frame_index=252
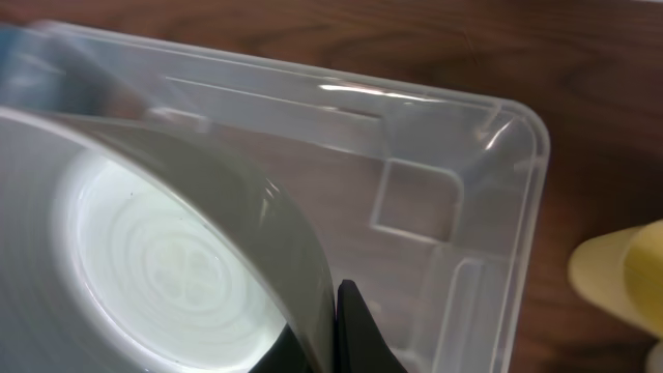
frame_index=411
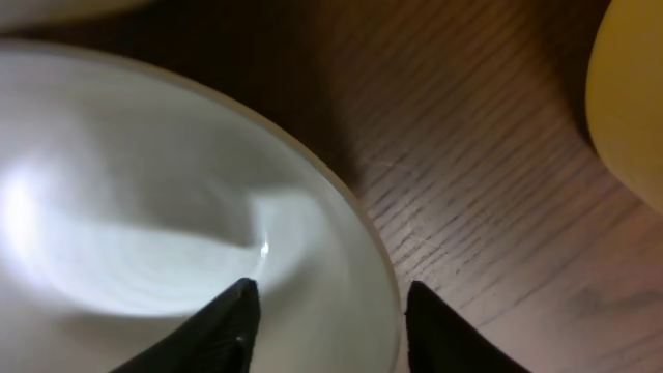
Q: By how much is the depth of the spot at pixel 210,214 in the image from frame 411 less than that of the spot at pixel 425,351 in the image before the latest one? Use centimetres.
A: 19.4
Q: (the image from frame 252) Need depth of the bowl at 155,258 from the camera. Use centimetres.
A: 10.8
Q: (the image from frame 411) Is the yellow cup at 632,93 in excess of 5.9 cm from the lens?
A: Yes
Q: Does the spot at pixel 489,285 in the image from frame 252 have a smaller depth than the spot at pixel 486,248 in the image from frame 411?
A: No
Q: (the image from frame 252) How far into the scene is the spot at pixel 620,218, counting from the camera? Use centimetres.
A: 29.0
